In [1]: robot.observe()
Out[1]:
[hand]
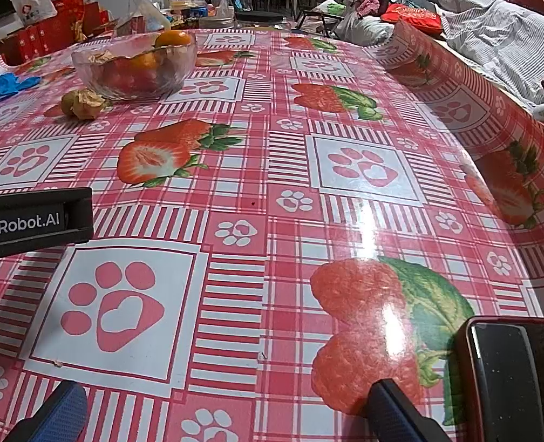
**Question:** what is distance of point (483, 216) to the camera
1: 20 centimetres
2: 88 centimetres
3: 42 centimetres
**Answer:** 1: 20 centimetres

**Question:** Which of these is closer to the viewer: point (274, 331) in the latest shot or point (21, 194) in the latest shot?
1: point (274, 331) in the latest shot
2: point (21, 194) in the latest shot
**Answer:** 2: point (21, 194) in the latest shot

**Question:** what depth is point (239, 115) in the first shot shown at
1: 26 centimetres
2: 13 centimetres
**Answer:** 1: 26 centimetres

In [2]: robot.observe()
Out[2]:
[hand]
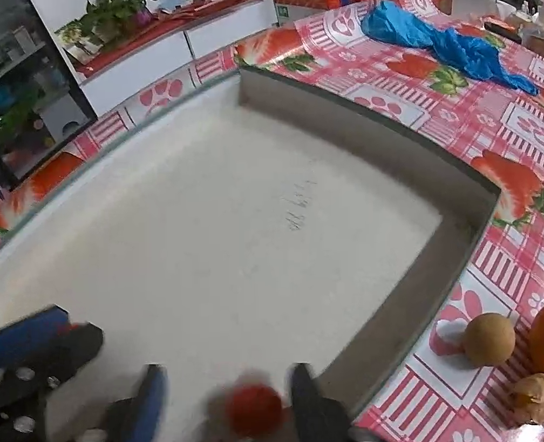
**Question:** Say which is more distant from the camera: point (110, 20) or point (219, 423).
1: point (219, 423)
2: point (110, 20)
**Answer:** 2: point (110, 20)

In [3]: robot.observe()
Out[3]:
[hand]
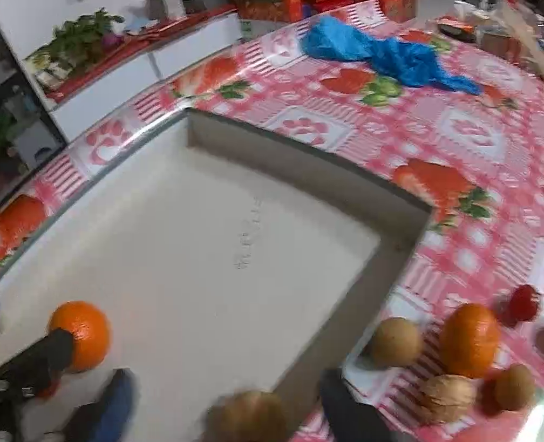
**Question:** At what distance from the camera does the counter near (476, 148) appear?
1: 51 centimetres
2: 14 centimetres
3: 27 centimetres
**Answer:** 3: 27 centimetres

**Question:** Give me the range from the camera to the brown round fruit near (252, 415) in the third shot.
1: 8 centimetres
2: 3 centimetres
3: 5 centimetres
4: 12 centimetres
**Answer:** 4: 12 centimetres

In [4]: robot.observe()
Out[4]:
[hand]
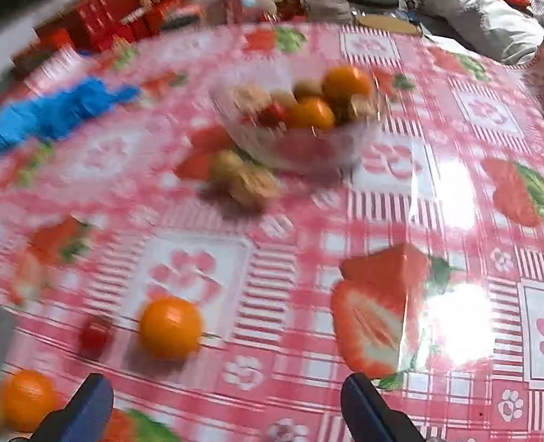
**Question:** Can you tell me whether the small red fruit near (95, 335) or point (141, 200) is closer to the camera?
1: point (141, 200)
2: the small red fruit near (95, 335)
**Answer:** 2: the small red fruit near (95, 335)

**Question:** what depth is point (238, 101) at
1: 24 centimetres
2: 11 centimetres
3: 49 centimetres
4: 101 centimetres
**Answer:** 1: 24 centimetres

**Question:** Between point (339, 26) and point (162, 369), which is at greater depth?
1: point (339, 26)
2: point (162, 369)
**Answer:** 1: point (339, 26)

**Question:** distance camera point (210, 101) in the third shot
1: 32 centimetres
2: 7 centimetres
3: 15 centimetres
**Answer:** 1: 32 centimetres

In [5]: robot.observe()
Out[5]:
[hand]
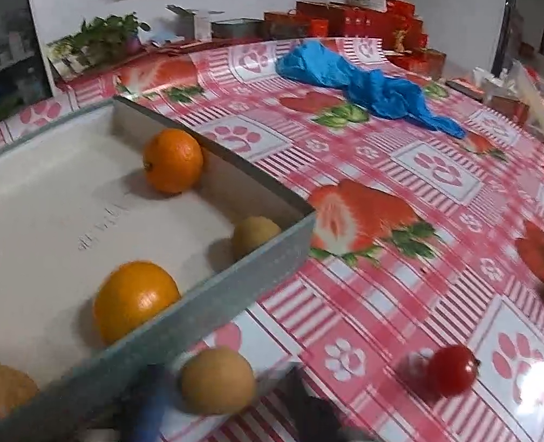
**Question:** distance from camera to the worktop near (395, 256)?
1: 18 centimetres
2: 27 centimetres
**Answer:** 1: 18 centimetres

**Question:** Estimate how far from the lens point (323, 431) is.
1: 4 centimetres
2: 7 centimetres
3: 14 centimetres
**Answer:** 2: 7 centimetres

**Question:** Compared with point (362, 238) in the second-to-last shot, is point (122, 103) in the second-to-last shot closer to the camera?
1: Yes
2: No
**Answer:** 2: No

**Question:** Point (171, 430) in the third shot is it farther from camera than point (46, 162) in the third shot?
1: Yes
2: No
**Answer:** 2: No

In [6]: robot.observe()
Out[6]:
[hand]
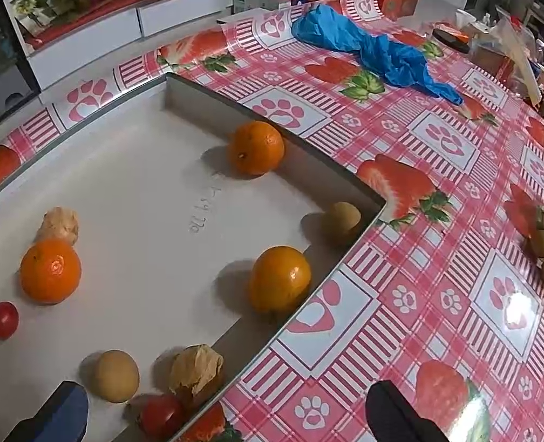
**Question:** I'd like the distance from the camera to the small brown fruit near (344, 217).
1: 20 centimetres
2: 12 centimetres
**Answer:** 1: 20 centimetres

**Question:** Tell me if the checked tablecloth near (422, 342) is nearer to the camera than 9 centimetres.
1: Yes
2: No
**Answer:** 2: No

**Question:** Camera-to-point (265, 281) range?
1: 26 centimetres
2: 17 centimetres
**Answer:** 2: 17 centimetres

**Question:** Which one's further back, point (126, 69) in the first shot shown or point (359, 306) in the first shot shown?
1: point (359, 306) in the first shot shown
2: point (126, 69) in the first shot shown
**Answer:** 2: point (126, 69) in the first shot shown

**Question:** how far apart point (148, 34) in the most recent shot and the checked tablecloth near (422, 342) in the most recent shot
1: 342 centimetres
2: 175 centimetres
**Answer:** 2: 175 centimetres

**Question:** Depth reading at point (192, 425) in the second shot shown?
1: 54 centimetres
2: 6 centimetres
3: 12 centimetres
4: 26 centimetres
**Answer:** 3: 12 centimetres

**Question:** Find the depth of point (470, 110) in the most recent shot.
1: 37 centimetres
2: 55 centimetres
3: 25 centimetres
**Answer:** 1: 37 centimetres

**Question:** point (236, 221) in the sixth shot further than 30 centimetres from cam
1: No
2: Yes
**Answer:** 1: No

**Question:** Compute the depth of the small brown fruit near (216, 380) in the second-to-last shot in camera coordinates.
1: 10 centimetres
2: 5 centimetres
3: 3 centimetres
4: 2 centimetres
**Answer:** 1: 10 centimetres

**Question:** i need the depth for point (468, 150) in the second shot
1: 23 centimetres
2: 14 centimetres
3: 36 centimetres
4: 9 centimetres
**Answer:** 1: 23 centimetres

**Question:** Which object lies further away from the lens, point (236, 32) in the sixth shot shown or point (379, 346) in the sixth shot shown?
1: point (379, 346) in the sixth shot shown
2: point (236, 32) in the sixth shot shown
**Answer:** 2: point (236, 32) in the sixth shot shown

